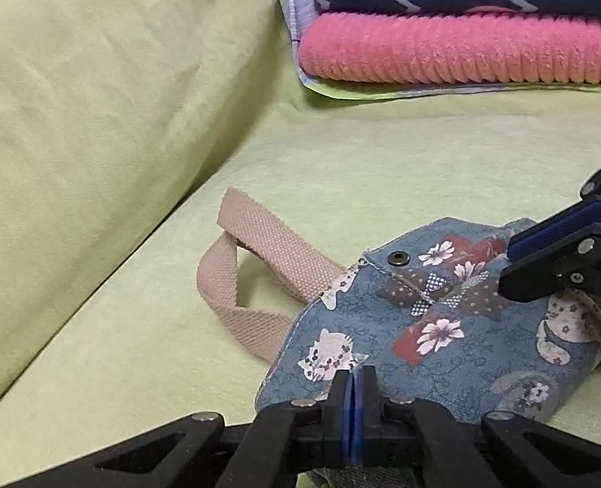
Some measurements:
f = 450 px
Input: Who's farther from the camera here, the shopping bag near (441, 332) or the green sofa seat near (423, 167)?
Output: Between the shopping bag near (441, 332) and the green sofa seat near (423, 167), the object deeper in the scene is the green sofa seat.
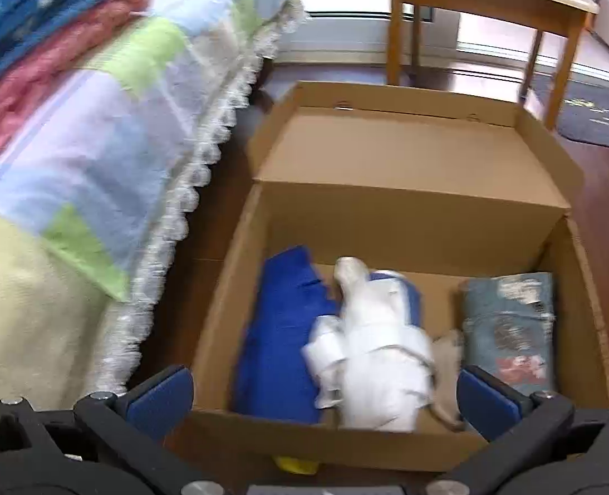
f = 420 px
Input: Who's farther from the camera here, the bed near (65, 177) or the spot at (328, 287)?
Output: Between the bed near (65, 177) and the spot at (328, 287), the object deeper in the scene is the spot at (328, 287).
